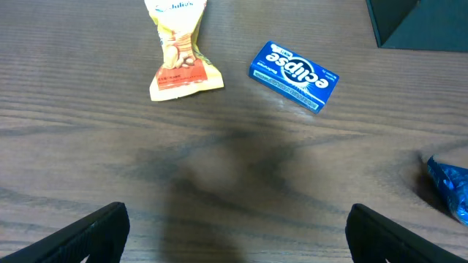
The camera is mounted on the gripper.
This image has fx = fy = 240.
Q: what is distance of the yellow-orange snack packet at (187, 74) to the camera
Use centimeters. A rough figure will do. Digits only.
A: 21
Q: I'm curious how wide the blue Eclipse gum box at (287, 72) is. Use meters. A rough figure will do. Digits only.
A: 0.04
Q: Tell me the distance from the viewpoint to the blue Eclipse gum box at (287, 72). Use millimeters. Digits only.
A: 215
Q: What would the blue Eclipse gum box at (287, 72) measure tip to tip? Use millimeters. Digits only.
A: 75
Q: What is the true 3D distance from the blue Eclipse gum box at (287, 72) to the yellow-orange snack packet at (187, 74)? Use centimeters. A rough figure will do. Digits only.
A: 9
